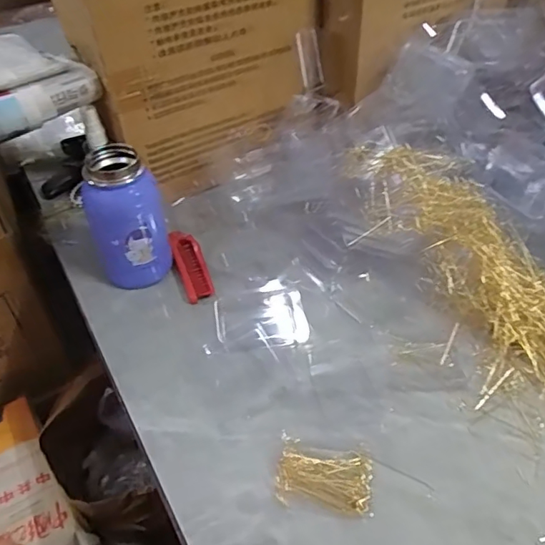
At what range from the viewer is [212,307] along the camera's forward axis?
53.6cm

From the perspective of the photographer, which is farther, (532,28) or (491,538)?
(532,28)

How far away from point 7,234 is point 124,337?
26.7 cm

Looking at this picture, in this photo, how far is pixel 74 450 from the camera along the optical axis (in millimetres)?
781

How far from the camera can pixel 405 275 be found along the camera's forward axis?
537mm

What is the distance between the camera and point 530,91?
0.63 meters

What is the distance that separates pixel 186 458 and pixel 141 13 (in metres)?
0.43

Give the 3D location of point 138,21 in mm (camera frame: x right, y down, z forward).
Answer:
(-137, -256, 526)

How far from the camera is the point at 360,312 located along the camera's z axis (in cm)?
53.7

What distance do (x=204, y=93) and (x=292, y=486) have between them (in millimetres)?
449

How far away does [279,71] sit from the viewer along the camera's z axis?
0.66m

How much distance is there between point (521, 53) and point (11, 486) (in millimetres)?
859

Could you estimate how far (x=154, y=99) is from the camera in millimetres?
587

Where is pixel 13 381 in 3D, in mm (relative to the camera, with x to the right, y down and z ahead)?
(-404, 170, 807)

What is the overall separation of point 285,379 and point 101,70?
38.0 cm

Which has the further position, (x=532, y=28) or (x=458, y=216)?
(x=532, y=28)

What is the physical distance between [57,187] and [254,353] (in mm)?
401

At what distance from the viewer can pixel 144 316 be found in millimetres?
521

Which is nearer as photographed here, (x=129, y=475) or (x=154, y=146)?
(x=154, y=146)

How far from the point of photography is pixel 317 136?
659 millimetres

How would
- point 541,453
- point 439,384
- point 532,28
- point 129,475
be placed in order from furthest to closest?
point 129,475
point 532,28
point 439,384
point 541,453

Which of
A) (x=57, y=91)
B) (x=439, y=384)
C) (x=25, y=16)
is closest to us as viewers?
(x=439, y=384)

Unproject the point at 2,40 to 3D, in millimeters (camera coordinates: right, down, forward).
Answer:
(-352, -302, 673)
